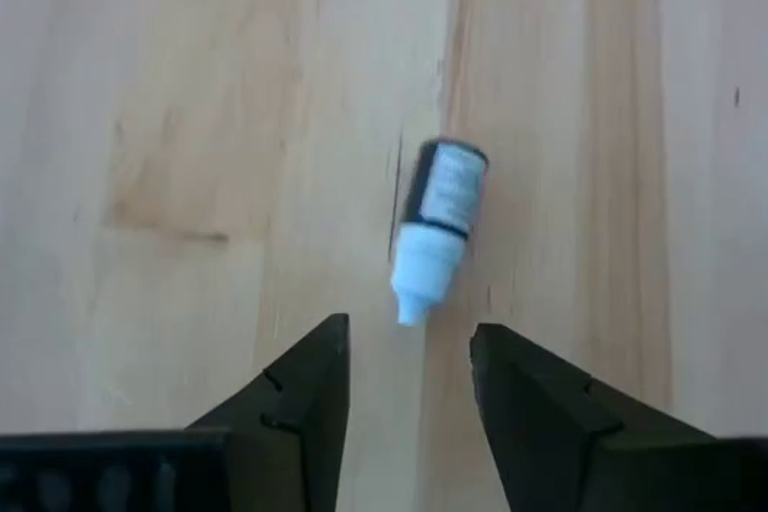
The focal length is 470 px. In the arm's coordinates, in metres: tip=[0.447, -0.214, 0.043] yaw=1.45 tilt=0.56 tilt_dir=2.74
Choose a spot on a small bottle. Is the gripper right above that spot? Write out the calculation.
Small bottle: at (442, 205)
Going straight down, the gripper lands at: (398, 338)
Error right in the picture ≈ 0.007 m
Error up in the picture ≈ 0.032 m
Picture right, in the arm's axes = (cos(yaw), sin(yaw)) = (cos(1.45), sin(1.45)) = (0.121, 0.993)
Picture up, in the arm's axes = (-sin(yaw), cos(yaw)) = (-0.993, 0.121)
Move = error right * picture right + error up * picture up = 0.007 * (0.121, 0.993) + 0.032 * (-0.993, 0.121) = (-0.031, 0.011) m
Goal = tip + move = (0.447, -0.214) + (-0.031, 0.011) = (0.416, -0.203) m
Length of the move = sqrt((-0.031)^2 + 0.011^2) = 0.033 m
Lined up (within 0.02 m)? 0.033 >= 0.02, so no
